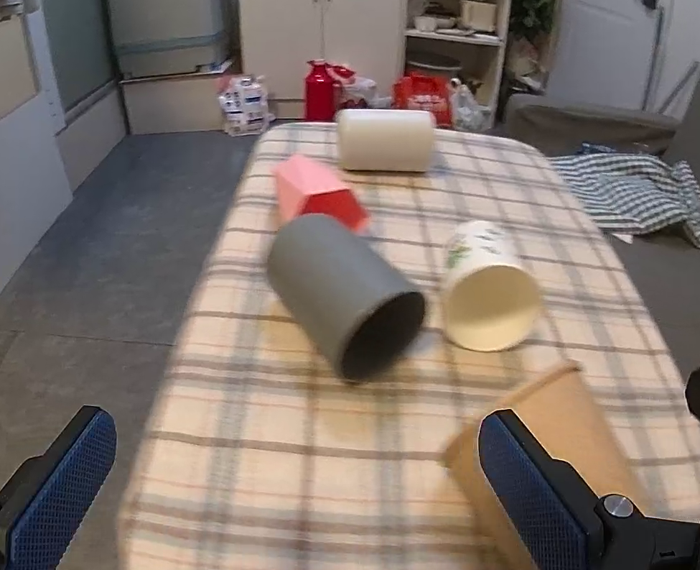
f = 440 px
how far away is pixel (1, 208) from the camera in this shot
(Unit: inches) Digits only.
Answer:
39
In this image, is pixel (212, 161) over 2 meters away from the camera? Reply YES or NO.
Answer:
NO
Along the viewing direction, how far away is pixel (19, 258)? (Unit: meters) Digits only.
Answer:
1.09
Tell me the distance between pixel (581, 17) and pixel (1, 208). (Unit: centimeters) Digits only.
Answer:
238
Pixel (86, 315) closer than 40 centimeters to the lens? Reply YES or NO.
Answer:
NO
